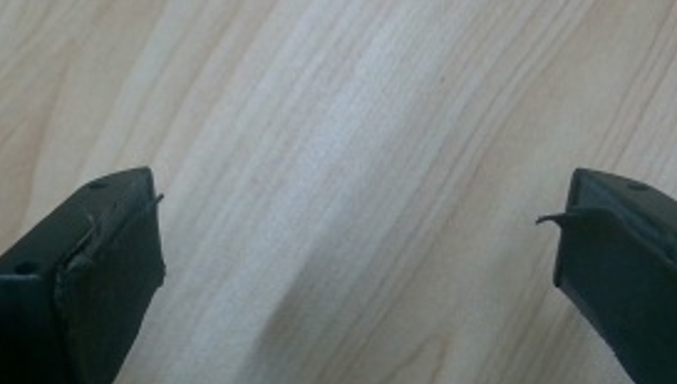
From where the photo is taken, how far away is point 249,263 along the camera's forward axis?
131mm

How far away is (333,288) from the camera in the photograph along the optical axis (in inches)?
4.92

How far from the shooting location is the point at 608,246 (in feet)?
0.288

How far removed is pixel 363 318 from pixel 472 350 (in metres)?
0.024

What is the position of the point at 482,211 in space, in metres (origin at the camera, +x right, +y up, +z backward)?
(0.033, -0.005, -0.125)

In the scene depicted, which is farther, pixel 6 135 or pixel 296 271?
pixel 6 135

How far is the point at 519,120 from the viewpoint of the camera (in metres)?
0.131

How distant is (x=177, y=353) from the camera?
0.415ft

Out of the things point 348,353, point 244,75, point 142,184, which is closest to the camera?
point 142,184

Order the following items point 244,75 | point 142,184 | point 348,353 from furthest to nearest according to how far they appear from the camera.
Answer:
1. point 244,75
2. point 348,353
3. point 142,184

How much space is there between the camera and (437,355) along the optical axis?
0.116m

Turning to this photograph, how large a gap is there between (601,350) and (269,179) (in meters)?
0.085

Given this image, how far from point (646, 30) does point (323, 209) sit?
0.089 m

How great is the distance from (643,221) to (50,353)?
0.085m

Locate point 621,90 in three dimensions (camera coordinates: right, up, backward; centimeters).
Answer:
(6.6, 2.4, -12.9)

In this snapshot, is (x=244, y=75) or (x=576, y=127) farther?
(x=244, y=75)

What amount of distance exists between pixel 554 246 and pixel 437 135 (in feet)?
0.123

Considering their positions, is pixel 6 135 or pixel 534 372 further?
pixel 6 135

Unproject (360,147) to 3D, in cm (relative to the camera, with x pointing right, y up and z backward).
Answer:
(0.5, 1.1, -13.6)

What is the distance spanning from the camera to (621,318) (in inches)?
3.36

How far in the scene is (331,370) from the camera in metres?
0.119

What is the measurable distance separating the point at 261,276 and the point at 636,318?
0.079 meters

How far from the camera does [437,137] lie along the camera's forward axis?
0.133m
